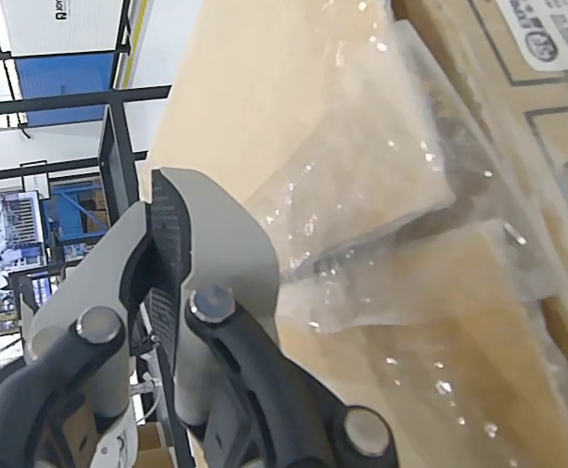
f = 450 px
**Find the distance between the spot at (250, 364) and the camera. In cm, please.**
7.6 centimeters.

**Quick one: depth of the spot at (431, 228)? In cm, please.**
9.1 centimeters.

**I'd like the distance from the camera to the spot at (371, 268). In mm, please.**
109 millimeters.

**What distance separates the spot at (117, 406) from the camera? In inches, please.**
3.2 inches.

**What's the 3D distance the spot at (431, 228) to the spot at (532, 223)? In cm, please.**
1.6 centimeters.

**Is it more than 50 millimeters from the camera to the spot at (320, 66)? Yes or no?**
Yes.

